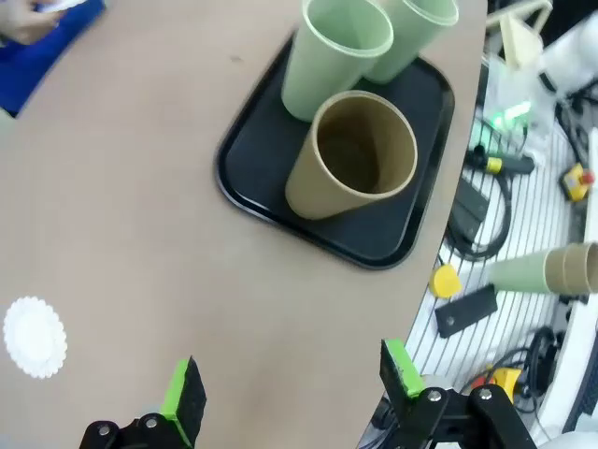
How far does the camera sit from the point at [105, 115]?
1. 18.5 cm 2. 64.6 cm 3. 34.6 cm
3.
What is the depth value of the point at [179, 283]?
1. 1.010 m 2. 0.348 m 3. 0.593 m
2.
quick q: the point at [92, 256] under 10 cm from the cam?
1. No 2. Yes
1.
